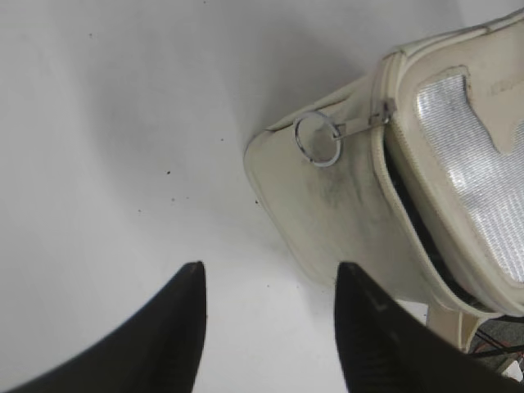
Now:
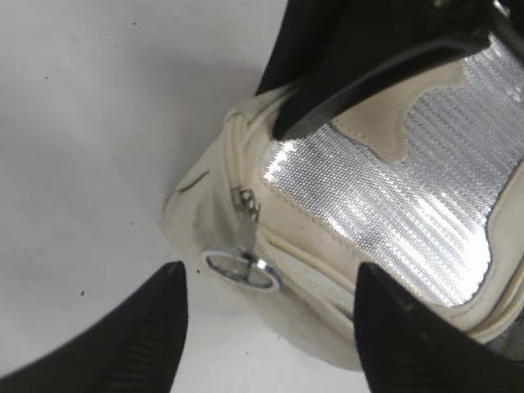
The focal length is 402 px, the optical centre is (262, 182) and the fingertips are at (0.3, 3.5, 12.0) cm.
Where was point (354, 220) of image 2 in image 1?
[466, 179]
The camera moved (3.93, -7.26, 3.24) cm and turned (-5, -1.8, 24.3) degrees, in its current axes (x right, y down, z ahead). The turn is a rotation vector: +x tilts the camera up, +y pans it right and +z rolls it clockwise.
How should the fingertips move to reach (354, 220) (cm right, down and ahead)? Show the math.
Match in image 1: (466, 179)
Lens distortion: small
With the camera's turn undone = (466, 179) rotated by (5, 1.8, -24.3) degrees = (457, 55)
Disparity in y = 55 - 220 = -165 px
Pixels from centre = 55 - 182 = -127 px
Depth = (focal length * move down - pixels from centre * move ahead) / disparity = (402 * (-7.26) - (-127) * 3.24) / (-165) = (-2918.52 - (-411.48)) / (-165) = -2507.04 / (-165) = 15.2 cm
Right of the camera = (x - centre x) * depth / focal length = (354 - 262) * 15.2 / 402 = 3.5 cm
Down from the camera = (y - centre y) * depth / focal length = (220 - 182) * 15.2 / 402 = 1.4 cm
From the fingertips = (right, down, depth) - fingertips = (3.5, 1.4, 15.2) - (0.3, 3.5, 12.0) = (3.2, -2.1, 3.2) cm
Between the fingers? no
